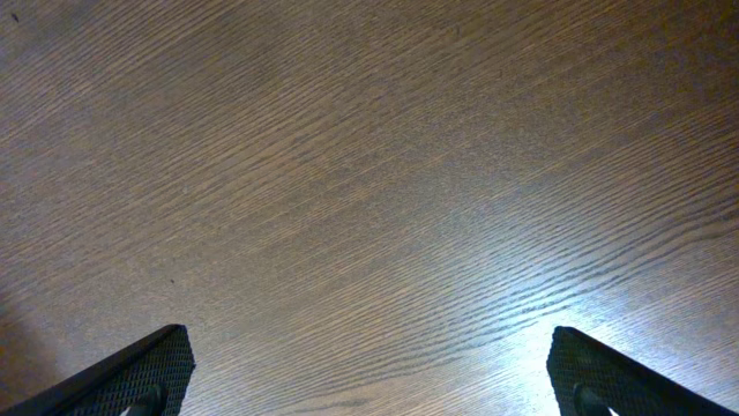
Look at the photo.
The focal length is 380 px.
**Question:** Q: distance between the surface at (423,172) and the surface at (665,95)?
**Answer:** 6.2 inches or so.

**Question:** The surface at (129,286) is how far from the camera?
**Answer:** Roughly 10.2 inches.

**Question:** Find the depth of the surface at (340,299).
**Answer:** Maybe 10.2 inches.

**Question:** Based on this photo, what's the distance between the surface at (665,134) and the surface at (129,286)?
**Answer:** My estimate is 14.5 inches.

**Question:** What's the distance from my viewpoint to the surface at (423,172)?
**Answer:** Its depth is about 9.5 inches.

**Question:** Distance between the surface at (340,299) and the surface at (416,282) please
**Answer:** They're about 2.1 inches apart.

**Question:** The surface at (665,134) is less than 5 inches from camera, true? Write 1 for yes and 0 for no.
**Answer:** 0

